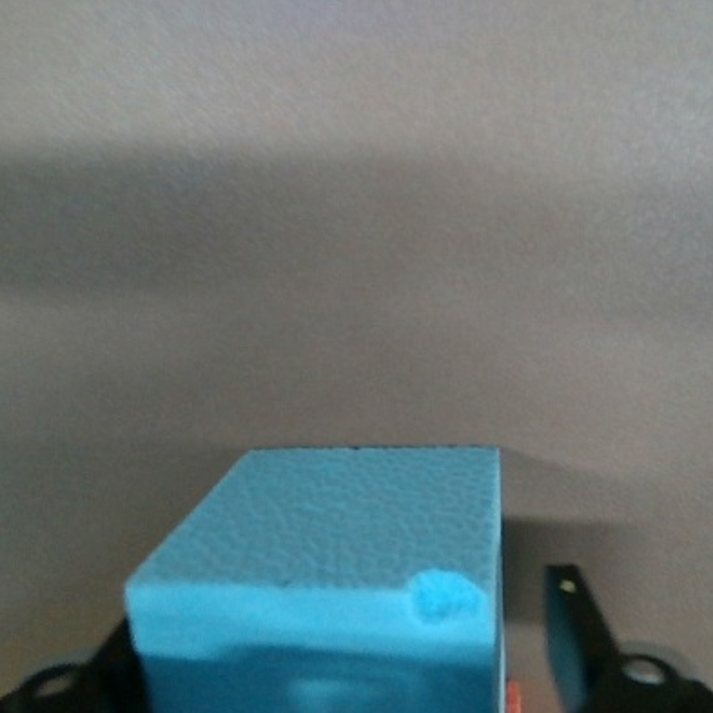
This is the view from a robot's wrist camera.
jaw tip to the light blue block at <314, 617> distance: 0.060 meters.
